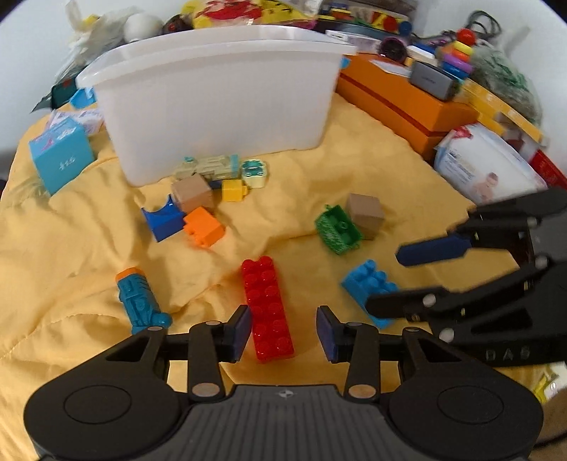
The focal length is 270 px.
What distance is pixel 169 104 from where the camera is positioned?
19.3 centimetres

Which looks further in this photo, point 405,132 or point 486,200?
point 405,132

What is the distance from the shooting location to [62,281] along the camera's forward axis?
0.170 metres

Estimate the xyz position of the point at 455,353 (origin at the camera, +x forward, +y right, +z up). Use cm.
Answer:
(6.8, 5.6, -3.3)

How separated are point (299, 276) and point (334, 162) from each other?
160 millimetres

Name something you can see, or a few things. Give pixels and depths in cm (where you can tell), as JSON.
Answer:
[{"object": "teal toy", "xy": [140, 301], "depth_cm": 15.7}, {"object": "tan cube", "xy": [365, 215], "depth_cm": 21.4}, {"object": "yellow cloth", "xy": [71, 248], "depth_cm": 19.3}, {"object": "blue brick", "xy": [370, 287]}, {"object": "long red brick", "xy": [268, 309], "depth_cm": 16.7}, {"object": "white plastic bin", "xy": [220, 99], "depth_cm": 21.1}]

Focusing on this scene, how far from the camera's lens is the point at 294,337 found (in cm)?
17.6

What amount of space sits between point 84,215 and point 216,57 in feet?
0.653

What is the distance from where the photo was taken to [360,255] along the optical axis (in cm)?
22.0

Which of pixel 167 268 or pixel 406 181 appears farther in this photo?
pixel 406 181

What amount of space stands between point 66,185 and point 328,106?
0.335 meters

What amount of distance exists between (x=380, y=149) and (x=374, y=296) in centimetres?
23.9

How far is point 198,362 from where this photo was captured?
73 mm

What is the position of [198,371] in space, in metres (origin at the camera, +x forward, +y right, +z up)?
(0.068, -0.024, -0.034)

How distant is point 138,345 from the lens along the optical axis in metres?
0.080

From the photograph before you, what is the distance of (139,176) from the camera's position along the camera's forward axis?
9.39 inches

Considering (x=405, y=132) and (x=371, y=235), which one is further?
(x=405, y=132)

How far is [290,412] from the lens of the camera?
52mm
